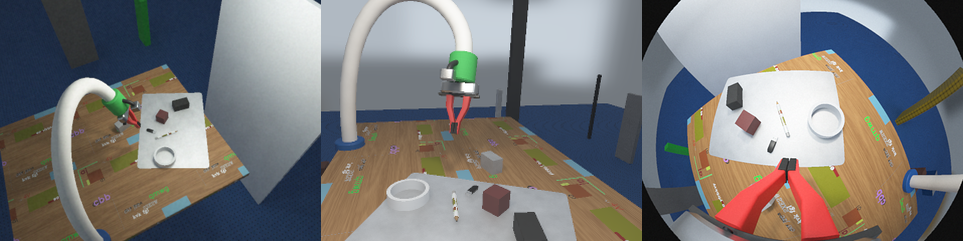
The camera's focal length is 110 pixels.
In terms of distance to the camera, between the pencil at (783, 120) and the block at (748, 122) the larger belongs to the pencil.
The camera sees the USB stick at (772, 144) at a depth of 0.243 m.
Looking through the camera, the spot at pixel (809, 90) is about 0.305 m away.
The camera is separated from the spot at pixel (838, 220) by 0.181 m.
Looking at the spot at pixel (835, 62) and the spot at pixel (714, 194), the one further back is the spot at pixel (835, 62).
The distance between the lens and the spot at pixel (908, 153) is 1.029 m.
